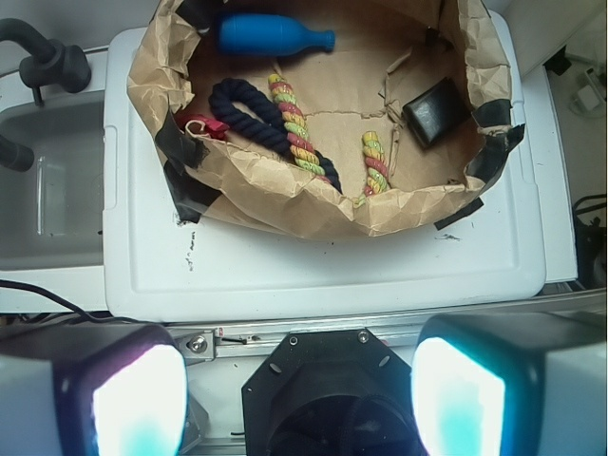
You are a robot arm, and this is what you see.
the spot at pixel (192, 339) depth (from camera) ... 305 mm.
the spot at pixel (192, 339)–the spot at pixel (396, 209) distance ... 228 mm.
measured depth of the spot at pixel (396, 110) ... 304 mm.
the spot at pixel (162, 199) distance from lens ... 314 mm.
estimated depth of the spot at pixel (396, 209) ... 204 mm.
